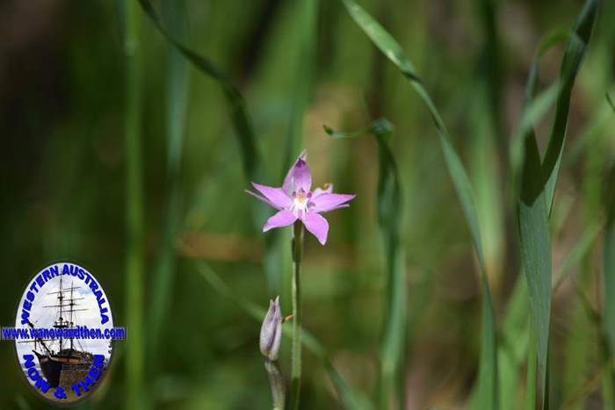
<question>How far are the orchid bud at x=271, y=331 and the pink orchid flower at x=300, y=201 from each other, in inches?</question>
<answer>1.6 inches</answer>
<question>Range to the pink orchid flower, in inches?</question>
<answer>13.7 inches</answer>
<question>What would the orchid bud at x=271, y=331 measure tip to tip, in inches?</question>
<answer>0.7 inches</answer>
